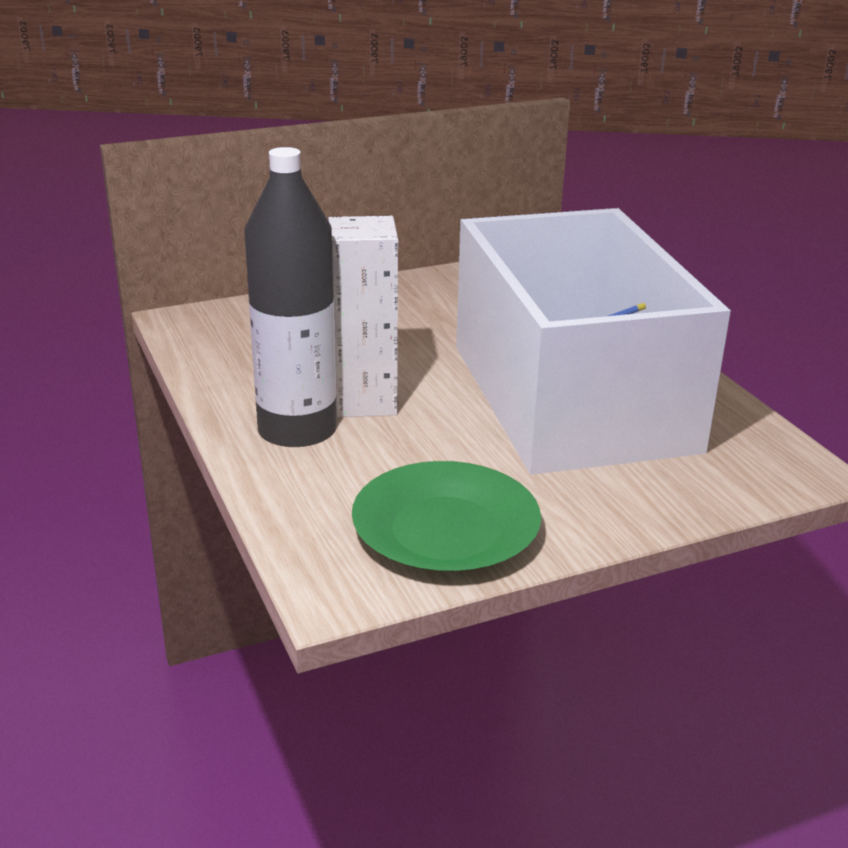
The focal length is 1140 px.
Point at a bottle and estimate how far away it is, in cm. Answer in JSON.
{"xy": [291, 309], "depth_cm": 115.2}
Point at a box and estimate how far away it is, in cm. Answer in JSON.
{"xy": [365, 315], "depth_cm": 122.9}
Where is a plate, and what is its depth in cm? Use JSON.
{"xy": [446, 516], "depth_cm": 112.3}
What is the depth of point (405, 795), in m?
1.62
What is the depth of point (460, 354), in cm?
142.7
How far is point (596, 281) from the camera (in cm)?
143.2
